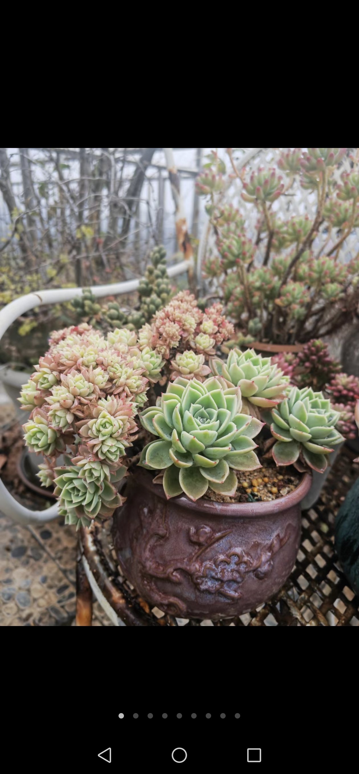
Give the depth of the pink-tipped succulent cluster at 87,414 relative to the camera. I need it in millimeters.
426
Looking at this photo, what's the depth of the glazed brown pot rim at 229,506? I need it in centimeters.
43.5
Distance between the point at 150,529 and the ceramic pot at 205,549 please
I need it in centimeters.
5.3
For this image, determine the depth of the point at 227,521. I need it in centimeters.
44.2
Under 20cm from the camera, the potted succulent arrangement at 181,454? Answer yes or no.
No.
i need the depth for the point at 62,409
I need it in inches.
16.6
